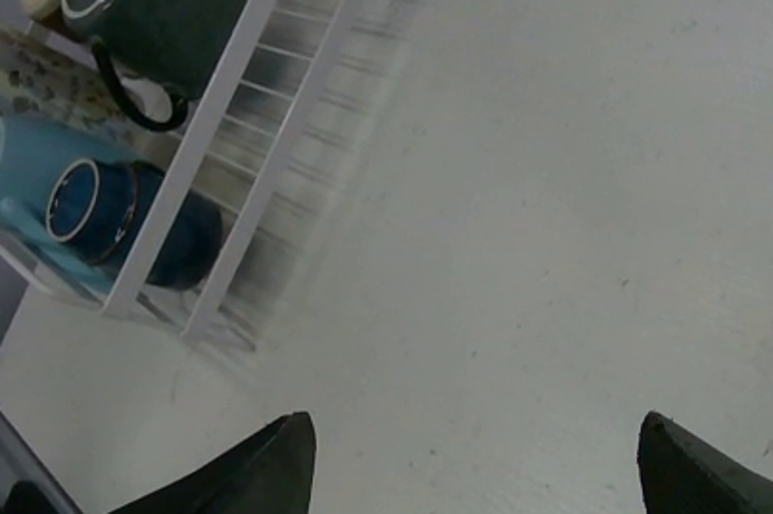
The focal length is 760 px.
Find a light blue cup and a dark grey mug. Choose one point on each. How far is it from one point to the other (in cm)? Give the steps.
Light blue cup: at (14, 160), depth ≈ 43.1 cm
Dark grey mug: at (150, 2), depth ≈ 44.8 cm
Gap across the image ≈ 12.1 cm
Depth gap = 44.8 − 43.1 = 1.7 cm
Straight-line distance = √(gap across the image² + depth gap²) = √(12.1² + 1.7²) = 12.2 cm
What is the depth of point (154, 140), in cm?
54.0
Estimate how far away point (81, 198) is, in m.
0.41
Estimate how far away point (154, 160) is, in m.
0.54
